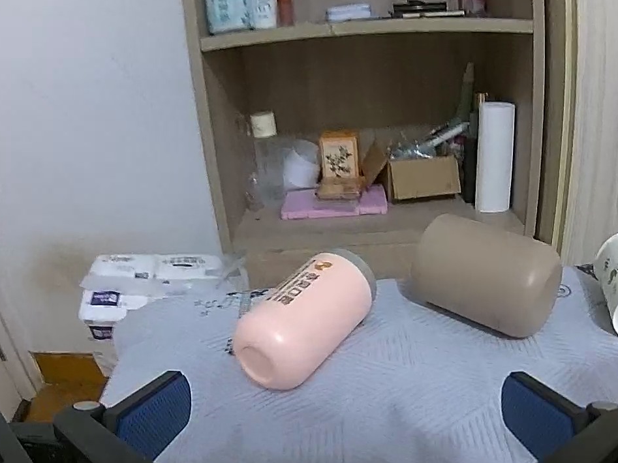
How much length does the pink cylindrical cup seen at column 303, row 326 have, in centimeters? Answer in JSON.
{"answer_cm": 11.9}
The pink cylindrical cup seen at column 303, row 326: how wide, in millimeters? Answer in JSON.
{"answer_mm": 62}
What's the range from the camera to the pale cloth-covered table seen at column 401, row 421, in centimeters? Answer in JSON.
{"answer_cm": 29.8}
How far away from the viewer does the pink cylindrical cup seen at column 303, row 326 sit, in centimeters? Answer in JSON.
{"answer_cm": 31.6}
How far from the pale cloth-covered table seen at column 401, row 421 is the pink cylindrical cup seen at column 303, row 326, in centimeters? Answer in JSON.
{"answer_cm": 8.9}
